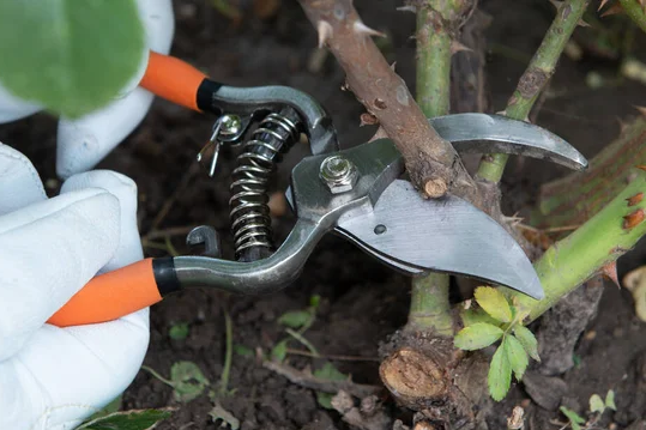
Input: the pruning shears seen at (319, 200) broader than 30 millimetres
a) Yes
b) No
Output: a
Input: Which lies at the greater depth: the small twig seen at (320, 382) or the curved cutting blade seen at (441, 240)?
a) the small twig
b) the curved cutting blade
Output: a
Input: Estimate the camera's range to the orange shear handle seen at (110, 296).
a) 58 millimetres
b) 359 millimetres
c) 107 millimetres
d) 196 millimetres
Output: b
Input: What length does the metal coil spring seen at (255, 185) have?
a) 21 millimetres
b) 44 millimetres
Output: b
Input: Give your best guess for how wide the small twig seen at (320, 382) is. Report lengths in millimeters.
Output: 3 millimetres
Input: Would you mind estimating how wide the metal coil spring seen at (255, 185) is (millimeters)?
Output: 10 millimetres
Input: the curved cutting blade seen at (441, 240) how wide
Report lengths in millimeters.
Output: 20 millimetres
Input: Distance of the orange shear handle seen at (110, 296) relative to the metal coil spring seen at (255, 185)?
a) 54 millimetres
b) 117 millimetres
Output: a
